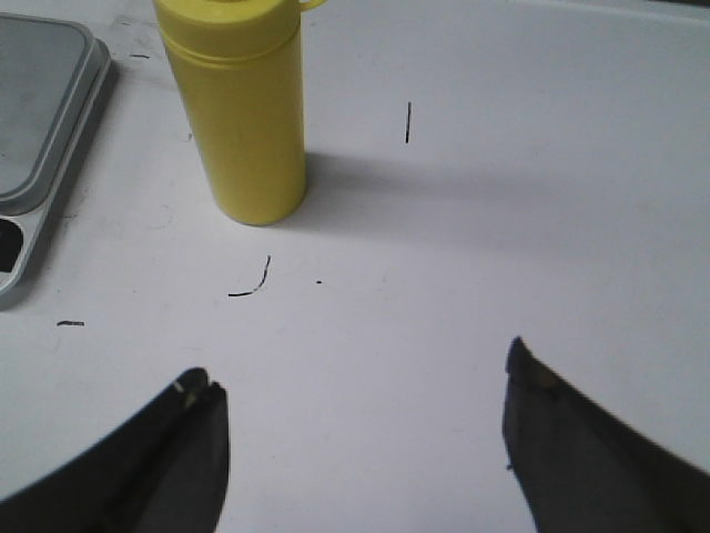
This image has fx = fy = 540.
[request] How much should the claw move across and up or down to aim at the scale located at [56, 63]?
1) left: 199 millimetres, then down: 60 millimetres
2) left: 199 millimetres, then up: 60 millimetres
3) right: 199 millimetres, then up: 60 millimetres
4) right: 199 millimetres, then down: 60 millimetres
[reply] 2)
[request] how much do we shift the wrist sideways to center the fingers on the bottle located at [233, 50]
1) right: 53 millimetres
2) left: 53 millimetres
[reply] 2)
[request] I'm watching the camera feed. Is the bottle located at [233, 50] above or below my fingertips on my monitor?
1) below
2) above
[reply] 2)
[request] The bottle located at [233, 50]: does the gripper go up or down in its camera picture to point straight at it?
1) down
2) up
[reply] 2)
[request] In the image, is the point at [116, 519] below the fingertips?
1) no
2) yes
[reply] 2)
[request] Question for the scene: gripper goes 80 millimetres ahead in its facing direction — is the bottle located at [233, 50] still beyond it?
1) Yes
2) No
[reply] 1)
